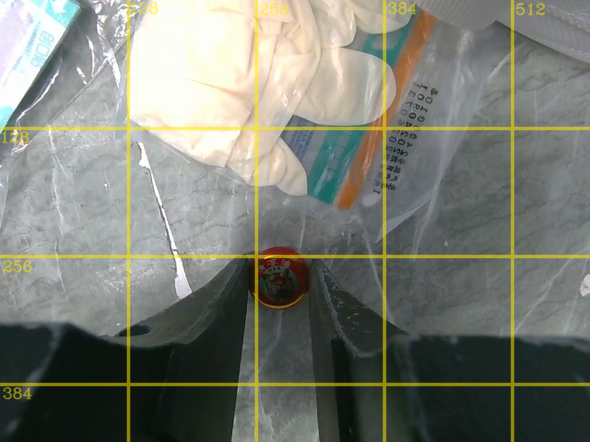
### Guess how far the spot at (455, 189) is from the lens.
Along the camera's viewing axis, the spot at (455, 189) is 0.148 m out.

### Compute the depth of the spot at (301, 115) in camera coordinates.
The camera is separated from the spot at (301, 115) by 0.137 m.

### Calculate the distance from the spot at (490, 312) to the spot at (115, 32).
A straight line from the spot at (490, 312) to the spot at (115, 32) would be 0.192 m long.

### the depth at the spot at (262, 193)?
In camera coordinates, the spot at (262, 193) has a depth of 0.147 m.

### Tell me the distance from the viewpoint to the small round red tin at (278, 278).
The image puts the small round red tin at (278, 278) at a depth of 0.146 m.

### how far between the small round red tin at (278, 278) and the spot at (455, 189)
The actual distance between the small round red tin at (278, 278) and the spot at (455, 189) is close to 0.081 m.

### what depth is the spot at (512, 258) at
The spot at (512, 258) is at a depth of 0.155 m.

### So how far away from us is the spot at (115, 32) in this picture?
Seen from the camera, the spot at (115, 32) lies at a depth of 0.132 m.

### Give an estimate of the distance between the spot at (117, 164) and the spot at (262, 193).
distance from the spot at (117, 164) to the spot at (262, 193) is roughly 0.059 m

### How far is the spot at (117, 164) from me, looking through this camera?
In this image, the depth of the spot at (117, 164) is roughly 0.143 m.

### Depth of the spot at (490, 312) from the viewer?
From the viewpoint of this photo, the spot at (490, 312) is 0.160 m away.

